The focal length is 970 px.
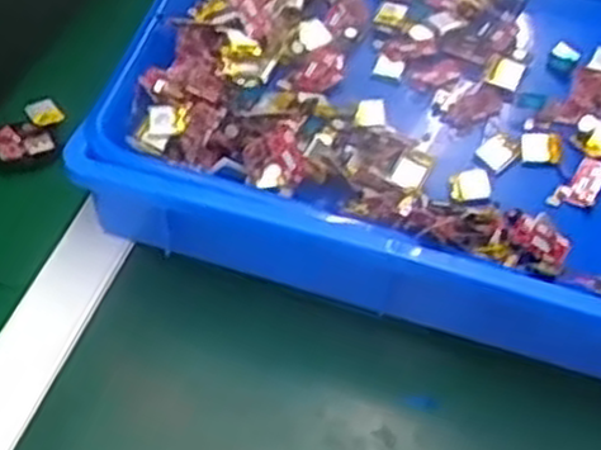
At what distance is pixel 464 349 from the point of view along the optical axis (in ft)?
1.731

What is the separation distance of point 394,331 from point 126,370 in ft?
0.489

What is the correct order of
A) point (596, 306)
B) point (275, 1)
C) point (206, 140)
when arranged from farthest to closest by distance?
point (275, 1) → point (206, 140) → point (596, 306)

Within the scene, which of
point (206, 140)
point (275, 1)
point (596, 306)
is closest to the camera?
point (596, 306)

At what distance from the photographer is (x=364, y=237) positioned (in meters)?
0.498

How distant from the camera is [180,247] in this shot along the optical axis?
544mm

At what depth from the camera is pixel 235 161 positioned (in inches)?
20.77

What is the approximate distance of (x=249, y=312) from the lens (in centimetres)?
54.5

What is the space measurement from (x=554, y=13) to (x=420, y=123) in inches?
4.71

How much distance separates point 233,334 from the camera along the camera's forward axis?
1.754 ft

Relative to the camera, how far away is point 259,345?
530mm

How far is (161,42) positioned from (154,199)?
111mm

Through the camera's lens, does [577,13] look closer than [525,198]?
No

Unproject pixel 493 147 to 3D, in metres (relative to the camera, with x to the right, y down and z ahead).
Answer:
(0.108, -0.043, 0.569)

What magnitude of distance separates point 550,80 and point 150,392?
0.988 feet

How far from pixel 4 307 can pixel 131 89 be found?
0.477 ft

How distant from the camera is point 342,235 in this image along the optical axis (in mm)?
498

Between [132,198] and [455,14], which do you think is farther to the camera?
[455,14]

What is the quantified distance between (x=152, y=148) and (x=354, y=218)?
0.118 m

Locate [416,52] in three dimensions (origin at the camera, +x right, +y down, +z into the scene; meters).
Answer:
(0.069, -0.103, 0.608)

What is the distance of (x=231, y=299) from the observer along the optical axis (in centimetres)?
54.8

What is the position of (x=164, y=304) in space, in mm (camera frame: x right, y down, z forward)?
(-76, 44, 536)
